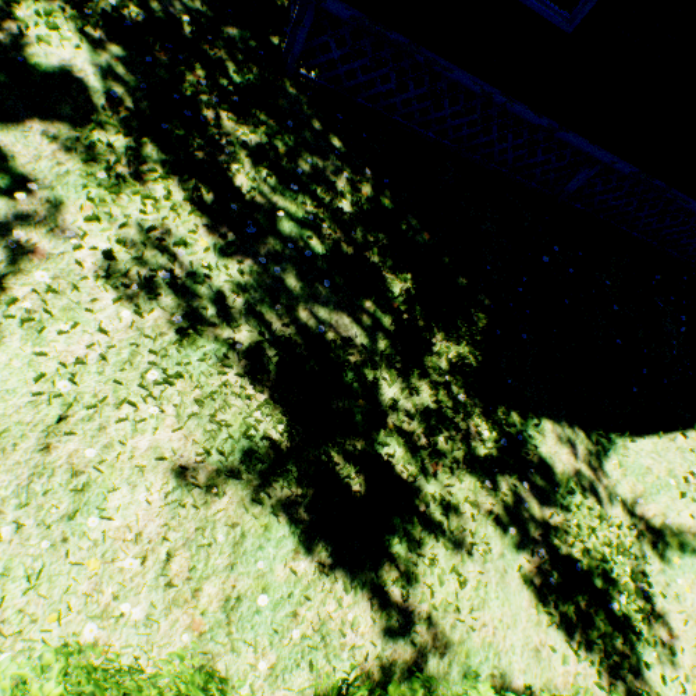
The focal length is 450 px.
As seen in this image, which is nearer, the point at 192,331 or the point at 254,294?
the point at 192,331

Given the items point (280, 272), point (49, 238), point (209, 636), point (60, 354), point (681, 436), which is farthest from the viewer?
point (681, 436)

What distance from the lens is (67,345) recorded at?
3.48 m

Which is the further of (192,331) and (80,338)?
(192,331)

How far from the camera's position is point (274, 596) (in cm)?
335

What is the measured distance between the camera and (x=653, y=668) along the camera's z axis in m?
4.77

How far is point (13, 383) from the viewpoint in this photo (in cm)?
318

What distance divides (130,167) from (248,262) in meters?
1.47

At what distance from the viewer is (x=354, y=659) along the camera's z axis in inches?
134

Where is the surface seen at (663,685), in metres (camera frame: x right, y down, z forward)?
(3.40, 3.66, 4.73)

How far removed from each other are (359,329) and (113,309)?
2469mm

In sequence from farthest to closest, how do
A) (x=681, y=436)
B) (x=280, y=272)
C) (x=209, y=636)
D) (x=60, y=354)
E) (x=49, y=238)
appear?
(x=681, y=436)
(x=280, y=272)
(x=49, y=238)
(x=60, y=354)
(x=209, y=636)

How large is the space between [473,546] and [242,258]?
377 centimetres

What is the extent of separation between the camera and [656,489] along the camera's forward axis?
5870 mm

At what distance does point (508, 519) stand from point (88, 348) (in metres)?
4.44

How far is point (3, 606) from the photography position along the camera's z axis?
2.58 m

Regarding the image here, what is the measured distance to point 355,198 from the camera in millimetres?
5915

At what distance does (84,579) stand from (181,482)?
91cm

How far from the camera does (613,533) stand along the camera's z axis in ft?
17.7

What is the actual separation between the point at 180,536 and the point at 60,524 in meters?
0.82

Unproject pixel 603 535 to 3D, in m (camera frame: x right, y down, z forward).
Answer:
(3.00, 2.23, 5.27)

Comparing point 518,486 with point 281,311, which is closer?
point 281,311

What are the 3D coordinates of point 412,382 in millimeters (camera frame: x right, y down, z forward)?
(707, 398, 4990)
